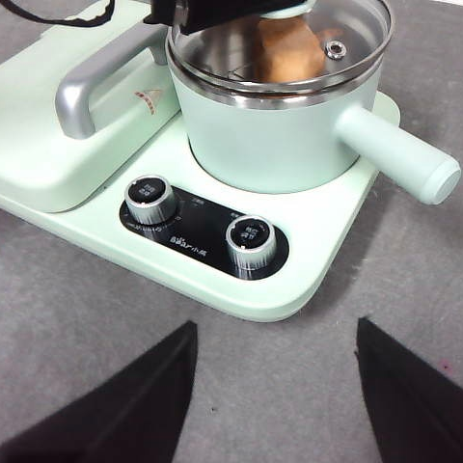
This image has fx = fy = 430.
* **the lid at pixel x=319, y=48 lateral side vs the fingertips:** Right
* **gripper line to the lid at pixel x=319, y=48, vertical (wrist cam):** Up 80 mm
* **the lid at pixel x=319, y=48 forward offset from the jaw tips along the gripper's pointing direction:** 241 mm
